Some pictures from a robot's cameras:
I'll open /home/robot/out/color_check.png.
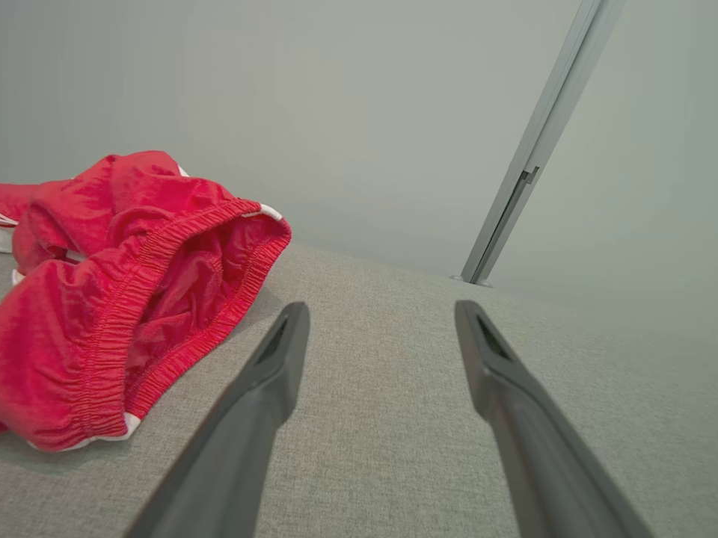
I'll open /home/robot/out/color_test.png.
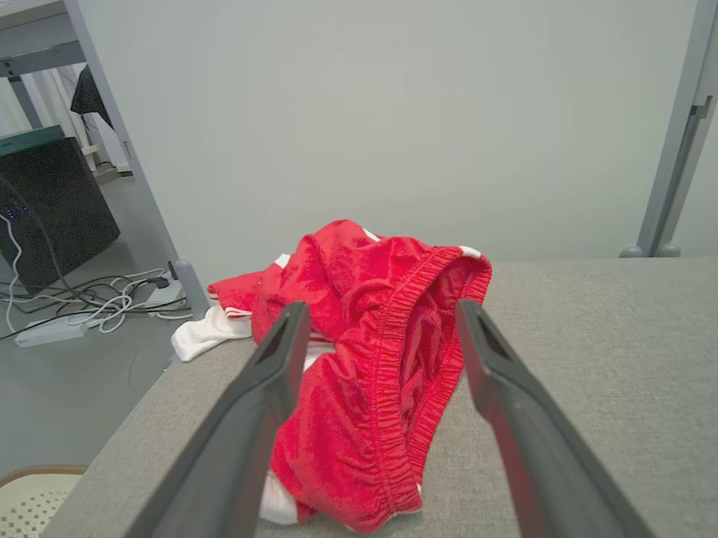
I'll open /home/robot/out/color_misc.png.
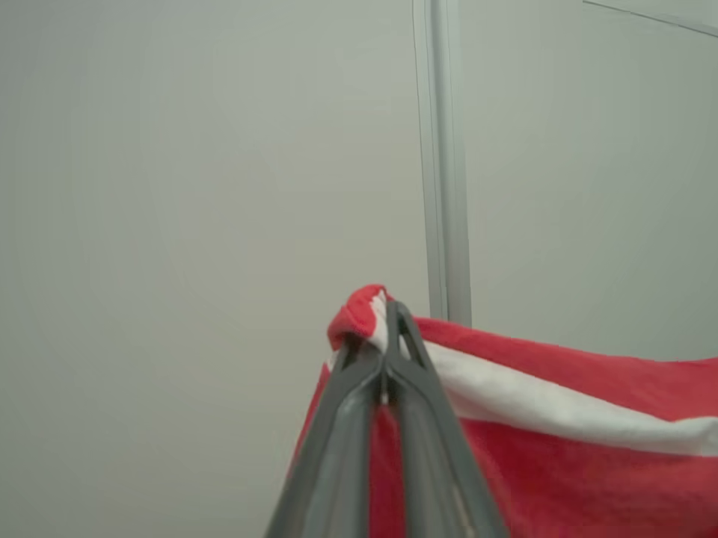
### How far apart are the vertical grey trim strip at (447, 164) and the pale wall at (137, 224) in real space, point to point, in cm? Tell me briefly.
Straight line: 34.8 cm.

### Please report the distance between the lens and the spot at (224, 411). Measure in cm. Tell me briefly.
Somewhere near 39.5 cm.

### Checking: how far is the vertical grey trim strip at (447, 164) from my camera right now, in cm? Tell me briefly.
Maybe 44.9 cm.

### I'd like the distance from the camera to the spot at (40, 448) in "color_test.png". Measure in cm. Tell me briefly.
That's 82.0 cm.

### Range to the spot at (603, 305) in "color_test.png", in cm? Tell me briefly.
It's roughly 32.2 cm from the lens.

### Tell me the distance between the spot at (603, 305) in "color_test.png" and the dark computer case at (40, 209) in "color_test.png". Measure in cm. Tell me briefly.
I'd say 160.6 cm.

